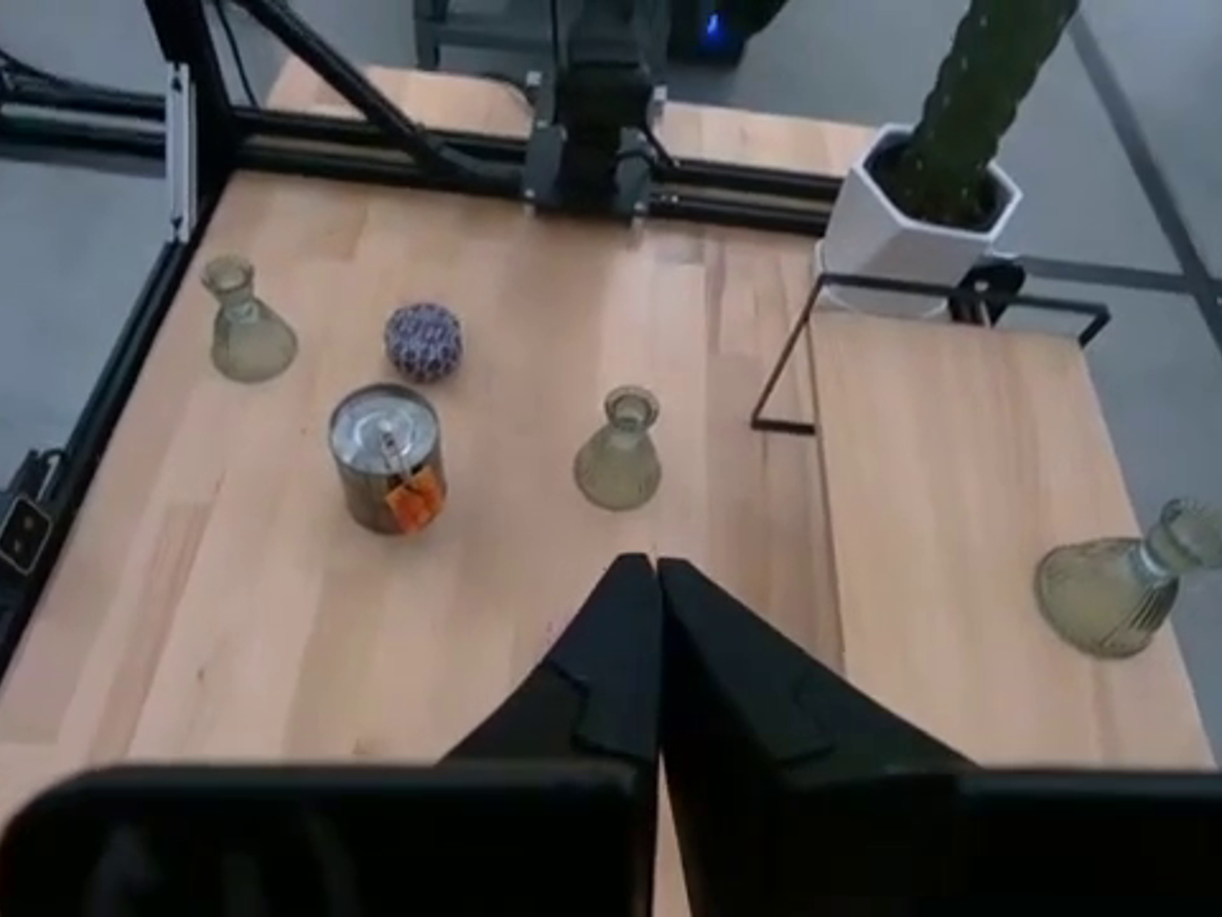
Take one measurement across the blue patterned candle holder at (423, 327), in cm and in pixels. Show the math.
Real size ≈ 6.1 cm
Edge pixels: (385, 343), (462, 343)
Size in the image = 462 - 385 = 77 px
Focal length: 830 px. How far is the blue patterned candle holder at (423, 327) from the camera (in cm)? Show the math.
Distance from the camera = focal length * real size / size in the image = 830 * 6.1 / 77 = 65.8 cm
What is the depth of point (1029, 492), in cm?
51.2
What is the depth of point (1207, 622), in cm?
156.7
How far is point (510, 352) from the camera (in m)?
0.721
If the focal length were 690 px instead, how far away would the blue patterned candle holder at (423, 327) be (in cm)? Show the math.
Distance from the camera = focal length * real size / size in the image = 690 * 6.1 / 77 = 54.7 cm
